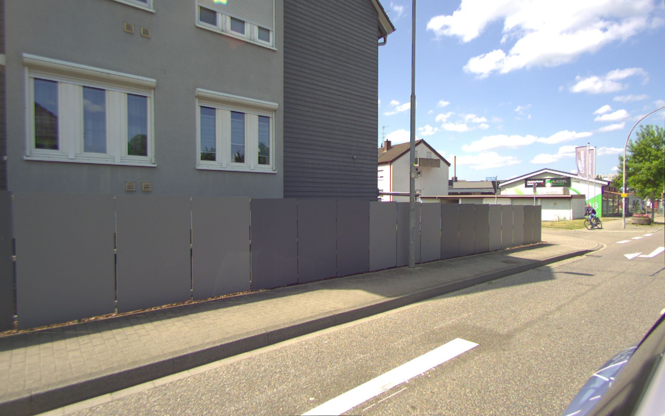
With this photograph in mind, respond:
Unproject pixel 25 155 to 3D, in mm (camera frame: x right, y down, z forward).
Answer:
(-4486, -696, 5092)

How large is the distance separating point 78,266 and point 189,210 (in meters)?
1.38

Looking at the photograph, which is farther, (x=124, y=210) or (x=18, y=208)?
(x=124, y=210)

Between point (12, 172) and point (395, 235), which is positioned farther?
point (395, 235)

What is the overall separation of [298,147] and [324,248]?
4.01 meters

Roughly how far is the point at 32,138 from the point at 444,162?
52579 mm

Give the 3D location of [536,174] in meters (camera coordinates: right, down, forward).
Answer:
(28.96, -3.89, 47.75)

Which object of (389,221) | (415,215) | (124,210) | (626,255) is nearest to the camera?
(124,210)

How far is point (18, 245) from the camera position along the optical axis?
360 cm

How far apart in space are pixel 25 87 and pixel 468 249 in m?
10.1

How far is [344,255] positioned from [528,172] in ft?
165

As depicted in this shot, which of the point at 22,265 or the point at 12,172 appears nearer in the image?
the point at 22,265

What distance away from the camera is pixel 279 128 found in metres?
7.78

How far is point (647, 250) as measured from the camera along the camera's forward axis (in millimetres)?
12244

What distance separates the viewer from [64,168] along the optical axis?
5.41 metres

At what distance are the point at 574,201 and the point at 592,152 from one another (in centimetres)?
697

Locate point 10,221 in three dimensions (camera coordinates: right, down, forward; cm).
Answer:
(-331, 17, 358)

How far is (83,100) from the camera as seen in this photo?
5.77 metres

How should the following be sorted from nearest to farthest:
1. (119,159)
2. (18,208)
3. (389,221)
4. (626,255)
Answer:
(18,208)
(119,159)
(389,221)
(626,255)

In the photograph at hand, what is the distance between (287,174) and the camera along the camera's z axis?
9323 millimetres

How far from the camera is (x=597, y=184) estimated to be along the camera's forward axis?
42.7 meters

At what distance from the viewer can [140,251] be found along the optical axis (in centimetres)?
436

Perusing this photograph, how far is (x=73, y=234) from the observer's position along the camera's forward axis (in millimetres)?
3929
